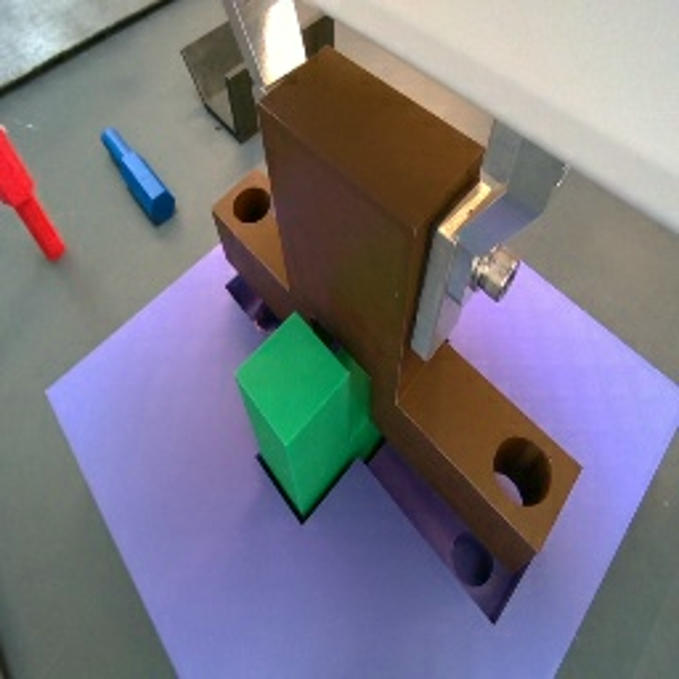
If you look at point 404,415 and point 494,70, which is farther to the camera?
point 404,415

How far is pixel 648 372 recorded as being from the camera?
0.674 feet

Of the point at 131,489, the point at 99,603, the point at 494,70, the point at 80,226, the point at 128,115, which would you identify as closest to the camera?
the point at 494,70

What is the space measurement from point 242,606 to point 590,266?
0.955 ft

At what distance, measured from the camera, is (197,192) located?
355mm

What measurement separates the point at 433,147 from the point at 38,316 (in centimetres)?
31.0

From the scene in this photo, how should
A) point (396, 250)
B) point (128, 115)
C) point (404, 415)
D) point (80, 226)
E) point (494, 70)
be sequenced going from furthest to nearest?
point (128, 115), point (80, 226), point (404, 415), point (396, 250), point (494, 70)

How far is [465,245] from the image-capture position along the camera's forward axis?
0.11 meters

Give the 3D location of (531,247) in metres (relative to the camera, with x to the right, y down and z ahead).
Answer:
(0.152, -0.054, 0.313)

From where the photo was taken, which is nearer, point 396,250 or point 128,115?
point 396,250

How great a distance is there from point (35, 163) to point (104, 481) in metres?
0.31

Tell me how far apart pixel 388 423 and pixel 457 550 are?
0.06 metres

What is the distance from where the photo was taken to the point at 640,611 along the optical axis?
208 millimetres

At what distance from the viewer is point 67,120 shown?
40.8 cm

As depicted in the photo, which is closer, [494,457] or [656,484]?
[494,457]

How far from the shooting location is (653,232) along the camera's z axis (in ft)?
1.03

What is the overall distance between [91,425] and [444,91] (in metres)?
0.37

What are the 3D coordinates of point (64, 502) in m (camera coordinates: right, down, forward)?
(-0.158, 0.071, 0.244)

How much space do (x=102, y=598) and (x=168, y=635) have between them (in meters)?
0.08

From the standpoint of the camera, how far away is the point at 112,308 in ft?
1.00

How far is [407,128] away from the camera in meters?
0.12

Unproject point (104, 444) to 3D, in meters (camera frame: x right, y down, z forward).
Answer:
(-0.110, 0.037, 0.200)

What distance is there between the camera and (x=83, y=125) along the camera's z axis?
0.40 metres
